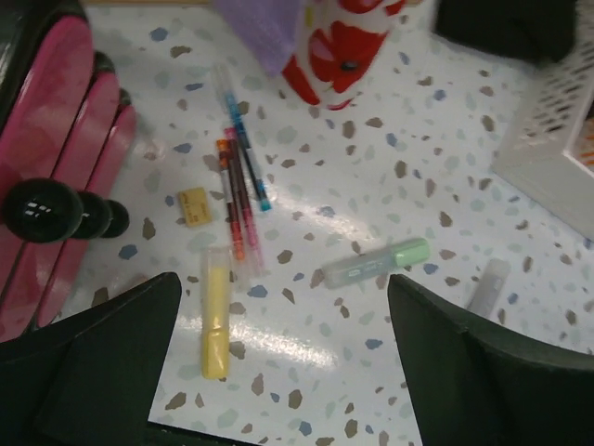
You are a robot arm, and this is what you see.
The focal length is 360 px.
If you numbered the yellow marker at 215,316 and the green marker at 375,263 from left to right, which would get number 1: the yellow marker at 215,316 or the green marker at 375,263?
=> the yellow marker
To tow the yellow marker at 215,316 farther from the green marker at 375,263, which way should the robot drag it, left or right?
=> left
